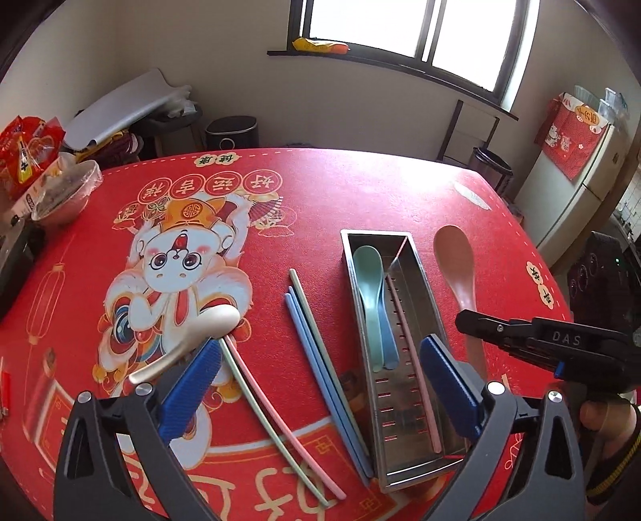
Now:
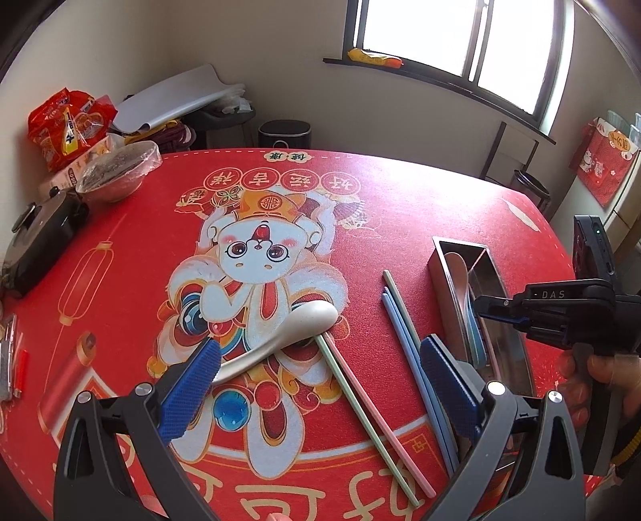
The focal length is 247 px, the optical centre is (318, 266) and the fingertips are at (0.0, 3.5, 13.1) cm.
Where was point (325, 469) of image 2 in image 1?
[232, 463]
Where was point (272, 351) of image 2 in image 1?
[181, 354]
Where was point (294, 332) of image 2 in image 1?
[196, 337]
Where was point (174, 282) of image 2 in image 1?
[109, 297]
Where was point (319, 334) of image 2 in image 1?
[220, 337]
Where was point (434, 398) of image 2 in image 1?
[336, 398]
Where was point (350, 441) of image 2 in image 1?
[253, 438]
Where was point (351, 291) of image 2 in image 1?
[255, 293]
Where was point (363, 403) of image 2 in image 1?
[262, 403]
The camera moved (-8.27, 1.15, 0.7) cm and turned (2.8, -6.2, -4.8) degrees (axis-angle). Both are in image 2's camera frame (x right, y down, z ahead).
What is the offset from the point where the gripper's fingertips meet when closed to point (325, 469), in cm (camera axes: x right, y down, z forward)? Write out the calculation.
Match in image 1: (232, 463)
Lens distortion: too large to triangulate
Depth: about 15.5 cm
Right of the camera: about 0.6 cm
Down from the camera: about 16.9 cm
Offset = (right, down, depth) - fingertips = (0.6, 16.9, 15.5) - (0.0, 3.5, 13.1) = (0.6, 13.4, 2.4) cm
If I closed now, would that point be between the fingertips? no
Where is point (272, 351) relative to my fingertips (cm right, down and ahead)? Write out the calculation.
Match in image 1: (181, 354)
Lens distortion: too large to triangulate
Depth: about 21.8 cm
Right of the camera: about -4.3 cm
Down from the camera: about 7.9 cm
Offset = (right, down, depth) - fingertips = (-4.3, 7.9, 21.8) - (0.0, 3.5, 13.1) = (-4.3, 4.4, 8.7) cm
If I closed now, would that point be between the fingertips? no
